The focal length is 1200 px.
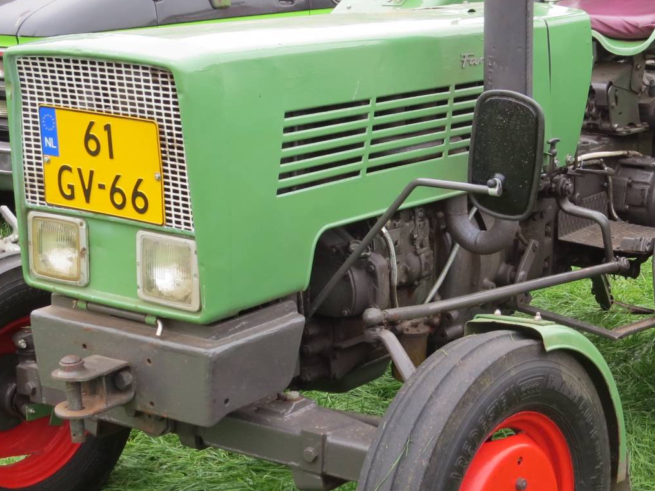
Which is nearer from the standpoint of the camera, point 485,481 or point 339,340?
point 485,481

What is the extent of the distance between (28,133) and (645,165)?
210 centimetres

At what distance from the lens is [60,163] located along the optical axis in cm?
261

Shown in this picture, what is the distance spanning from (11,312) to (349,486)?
1010mm

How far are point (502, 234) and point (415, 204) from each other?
228 mm

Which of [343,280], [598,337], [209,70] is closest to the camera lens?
[209,70]

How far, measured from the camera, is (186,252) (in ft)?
7.99

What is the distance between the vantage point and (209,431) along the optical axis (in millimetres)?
2647

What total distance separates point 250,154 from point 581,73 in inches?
49.9

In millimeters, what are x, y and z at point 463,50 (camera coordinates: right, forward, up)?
(339, 2963, 489)

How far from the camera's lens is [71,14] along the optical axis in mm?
5899

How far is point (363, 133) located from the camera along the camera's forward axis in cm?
274

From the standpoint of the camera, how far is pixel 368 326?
2761 millimetres

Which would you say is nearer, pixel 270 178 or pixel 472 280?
pixel 270 178

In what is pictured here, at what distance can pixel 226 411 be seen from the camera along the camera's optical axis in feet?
8.10

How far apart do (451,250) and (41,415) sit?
1141 millimetres

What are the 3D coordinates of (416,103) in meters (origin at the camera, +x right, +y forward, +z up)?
(0.21, 2.87, 0.34)

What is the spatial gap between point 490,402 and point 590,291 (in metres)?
2.75

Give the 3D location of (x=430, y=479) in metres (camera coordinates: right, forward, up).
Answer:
(0.19, 2.27, -0.44)

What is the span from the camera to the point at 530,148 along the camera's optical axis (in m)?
2.55

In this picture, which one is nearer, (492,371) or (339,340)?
(492,371)

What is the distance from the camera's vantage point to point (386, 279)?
9.44ft

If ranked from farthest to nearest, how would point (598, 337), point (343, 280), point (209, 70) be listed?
point (598, 337), point (343, 280), point (209, 70)
